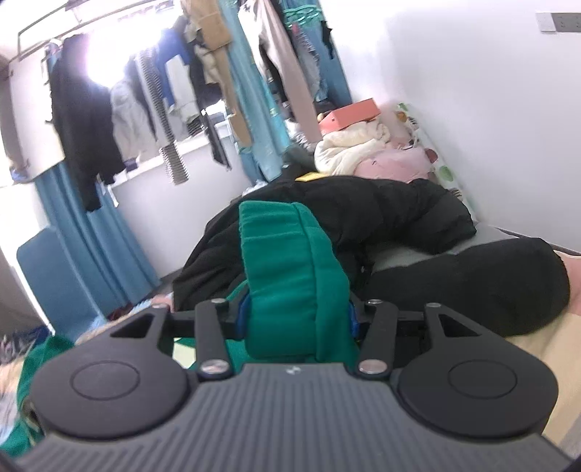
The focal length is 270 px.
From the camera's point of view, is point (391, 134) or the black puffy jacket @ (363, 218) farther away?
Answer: point (391, 134)
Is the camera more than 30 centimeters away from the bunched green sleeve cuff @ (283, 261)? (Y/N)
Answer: N
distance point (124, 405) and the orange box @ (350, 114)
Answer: 169.6 centimeters
